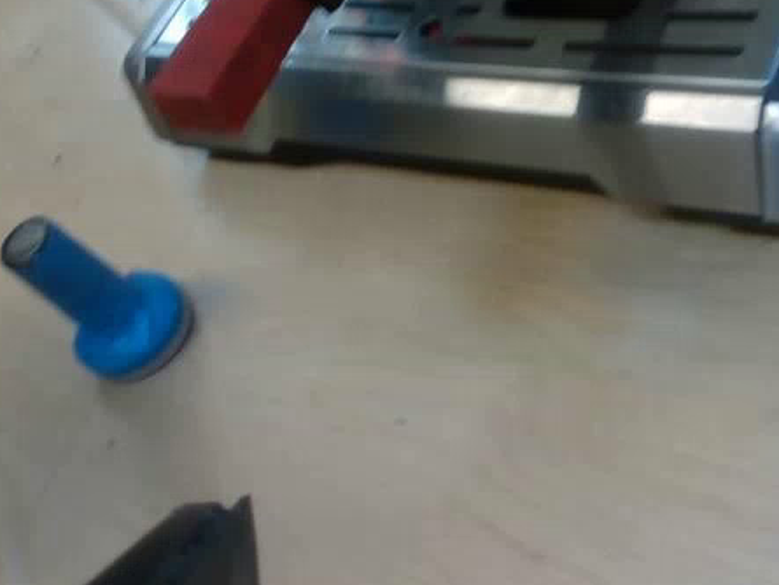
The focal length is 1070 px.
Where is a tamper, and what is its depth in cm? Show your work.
Location: (114, 316)
Endpoints: (2, 263), (180, 349)
Apparent size = sqrt((180 - 2)^2 + (349 - 263)^2) = 198 px
Real size: about 7.5 cm
Distance from the camera = focal length * real size / apparent size = 1070 * 7.5 / 198 = 40.5 cm
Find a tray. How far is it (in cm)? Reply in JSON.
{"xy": [646, 102], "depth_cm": 35.7}
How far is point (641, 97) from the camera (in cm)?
35.8
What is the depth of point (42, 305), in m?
0.50
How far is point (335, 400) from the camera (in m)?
0.41
